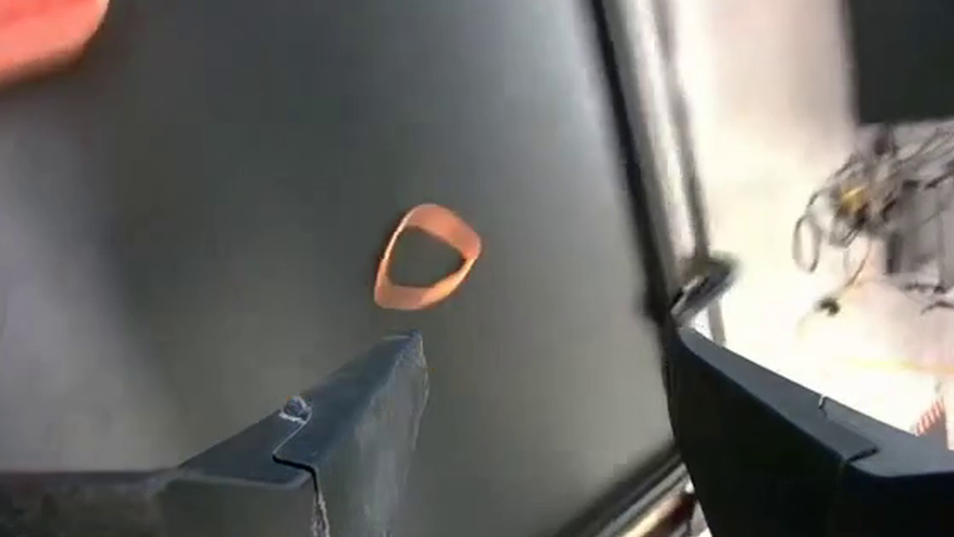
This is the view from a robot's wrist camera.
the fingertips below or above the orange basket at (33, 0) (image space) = Below
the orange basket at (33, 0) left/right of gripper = Left
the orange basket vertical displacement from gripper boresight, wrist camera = 78 mm up
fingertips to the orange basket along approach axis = 146 mm
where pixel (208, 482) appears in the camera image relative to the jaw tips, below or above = Below
